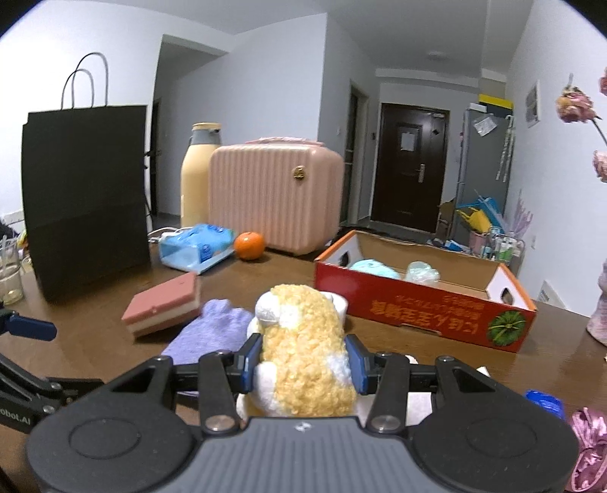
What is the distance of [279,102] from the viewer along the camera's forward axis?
268.3 cm

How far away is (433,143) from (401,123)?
64.6 cm

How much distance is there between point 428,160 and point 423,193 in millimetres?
579

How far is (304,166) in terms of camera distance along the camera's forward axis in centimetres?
53.4

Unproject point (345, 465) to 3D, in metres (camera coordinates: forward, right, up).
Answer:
(0.043, 0.008, -0.036)

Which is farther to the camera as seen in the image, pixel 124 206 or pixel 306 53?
pixel 306 53

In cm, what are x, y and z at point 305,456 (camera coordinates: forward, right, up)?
(4.6, 0.0, -3.5)

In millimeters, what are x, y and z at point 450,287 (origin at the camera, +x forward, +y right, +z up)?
(524, 299, -28)

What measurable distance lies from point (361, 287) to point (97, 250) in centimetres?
46.9

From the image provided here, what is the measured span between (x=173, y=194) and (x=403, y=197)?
3.749 meters

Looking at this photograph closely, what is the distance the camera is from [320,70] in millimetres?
2366

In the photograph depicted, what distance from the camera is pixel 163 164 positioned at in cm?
378.1

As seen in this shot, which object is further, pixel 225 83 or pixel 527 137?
pixel 225 83

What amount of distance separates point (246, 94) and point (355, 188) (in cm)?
209.6

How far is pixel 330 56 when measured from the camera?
239.6cm

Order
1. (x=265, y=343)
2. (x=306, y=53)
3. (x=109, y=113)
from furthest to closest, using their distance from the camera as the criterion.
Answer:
(x=306, y=53) > (x=109, y=113) > (x=265, y=343)

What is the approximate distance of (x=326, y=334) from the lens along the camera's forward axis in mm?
134

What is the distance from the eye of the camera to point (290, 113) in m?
2.668

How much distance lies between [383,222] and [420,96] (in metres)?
2.381

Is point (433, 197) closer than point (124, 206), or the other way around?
point (124, 206)

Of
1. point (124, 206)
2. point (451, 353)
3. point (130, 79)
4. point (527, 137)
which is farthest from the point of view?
point (130, 79)

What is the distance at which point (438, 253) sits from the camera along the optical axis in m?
0.532

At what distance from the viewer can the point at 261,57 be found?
2.568 metres
